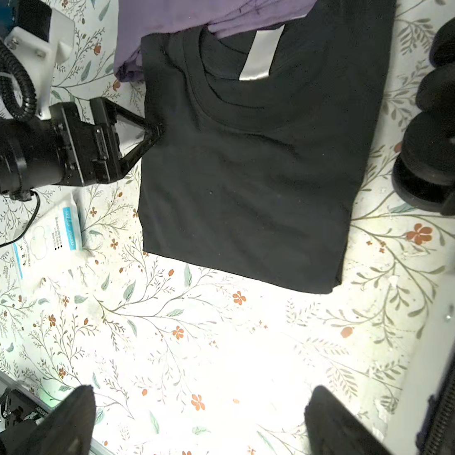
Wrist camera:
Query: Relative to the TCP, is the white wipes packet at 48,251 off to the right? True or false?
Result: False.
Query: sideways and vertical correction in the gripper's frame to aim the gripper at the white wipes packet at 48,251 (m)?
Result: Left 0.217 m, down 0.106 m.
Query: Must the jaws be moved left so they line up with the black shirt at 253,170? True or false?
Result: False.
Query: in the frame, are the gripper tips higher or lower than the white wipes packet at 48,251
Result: Lower.
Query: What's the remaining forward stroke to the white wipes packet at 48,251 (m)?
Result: 0.297 m.
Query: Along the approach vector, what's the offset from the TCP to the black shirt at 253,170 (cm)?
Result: 20.9 cm.
